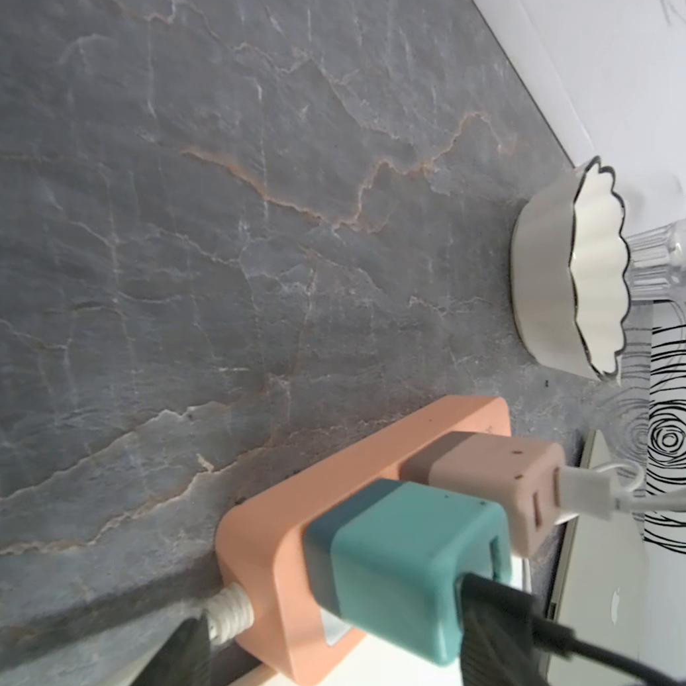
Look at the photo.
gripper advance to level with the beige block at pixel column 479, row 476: 5.4 cm
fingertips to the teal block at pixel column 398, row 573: 1.5 cm right, 0.3 cm up, 1.3 cm forward
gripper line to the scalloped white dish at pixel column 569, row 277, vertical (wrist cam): 2.2 cm up
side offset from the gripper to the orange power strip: 1.8 cm left
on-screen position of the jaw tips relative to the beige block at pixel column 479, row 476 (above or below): below
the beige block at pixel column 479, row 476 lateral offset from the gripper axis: 4.7 cm right
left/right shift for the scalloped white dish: 14.0 cm right
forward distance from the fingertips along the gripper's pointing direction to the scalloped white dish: 19.8 cm
